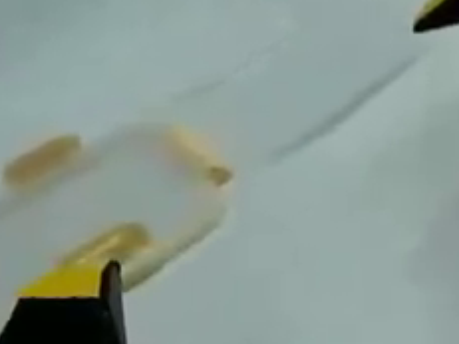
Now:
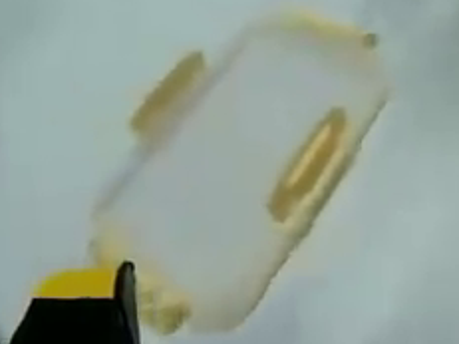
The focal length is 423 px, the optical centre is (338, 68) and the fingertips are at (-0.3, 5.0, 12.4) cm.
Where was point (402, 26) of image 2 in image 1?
[268, 165]
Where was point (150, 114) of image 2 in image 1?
[25, 172]
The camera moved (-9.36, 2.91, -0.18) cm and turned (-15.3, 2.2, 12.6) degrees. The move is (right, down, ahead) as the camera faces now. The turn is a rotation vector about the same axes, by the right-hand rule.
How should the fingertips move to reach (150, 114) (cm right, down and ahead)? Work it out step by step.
Match in image 1: (25, 172)
Lens distortion: too large to triangulate
Depth by eye ≈ 21.2 cm
Right of the camera ≈ -10.2 cm
Down from the camera ≈ 2.5 cm
From the fingertips = (right, down, depth) - fingertips = (-10.2, 2.5, 21.2) - (-0.3, 5.0, 12.4) = (-9.9, -2.5, 8.8) cm
Between the fingers? no
